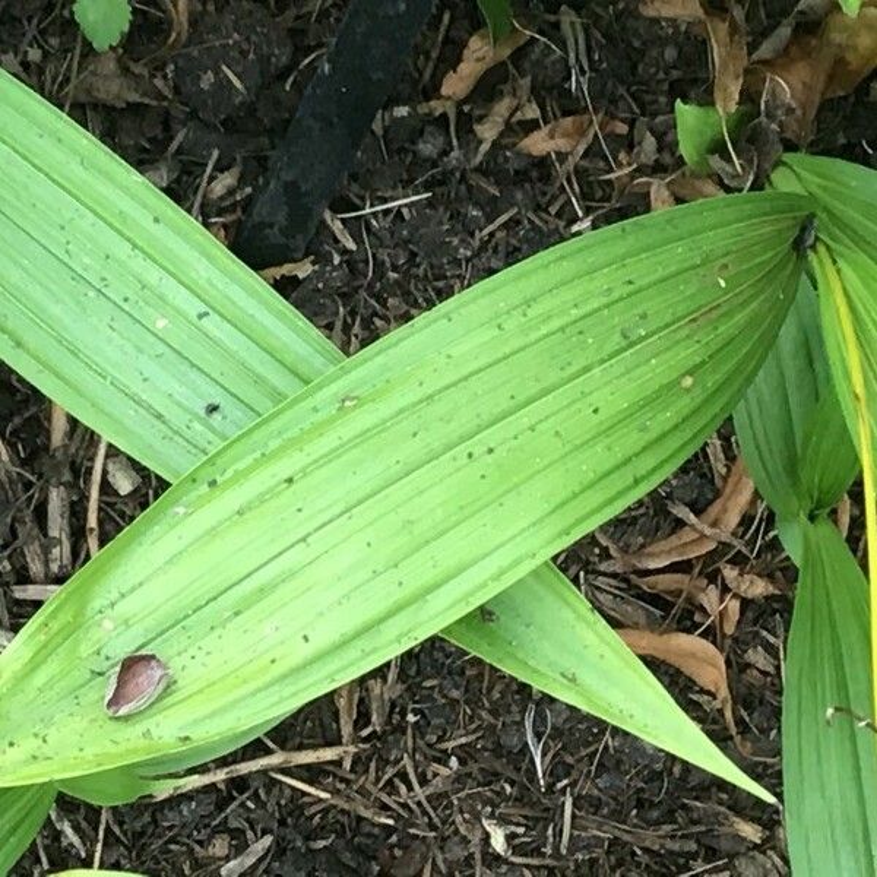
The longest measurement of the fallen dry leaf fragment at pixel (693, 535) is around 60 mm.
The calanthe triplicata leaf at pixel (795, 421) is approximately 35 mm in width.
Measured from the camera, the calanthe triplicata leaf at pixel (795, 421) is 591 mm away.
